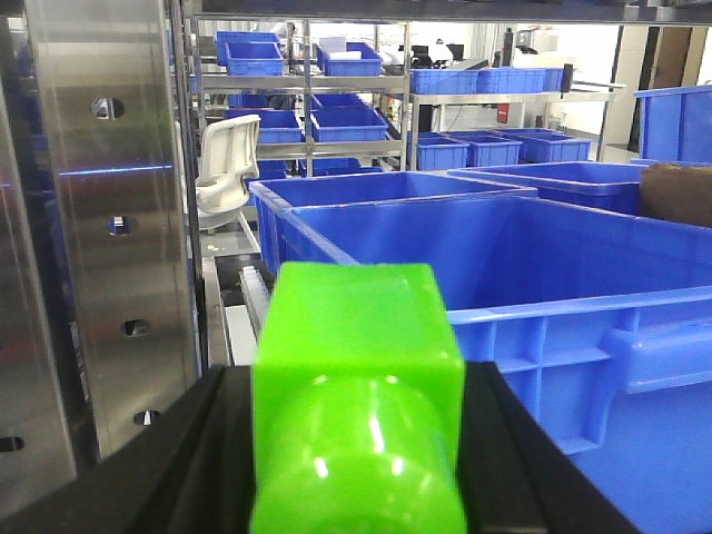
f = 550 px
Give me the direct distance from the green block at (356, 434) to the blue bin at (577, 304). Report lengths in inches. 8.7 inches
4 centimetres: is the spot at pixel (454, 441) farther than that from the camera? yes
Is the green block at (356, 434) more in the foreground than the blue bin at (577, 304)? yes
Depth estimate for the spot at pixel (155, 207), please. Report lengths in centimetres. 23.1 centimetres
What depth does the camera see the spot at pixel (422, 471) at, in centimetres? 7.6 centimetres
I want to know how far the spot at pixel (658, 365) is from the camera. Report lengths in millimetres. 278 millimetres
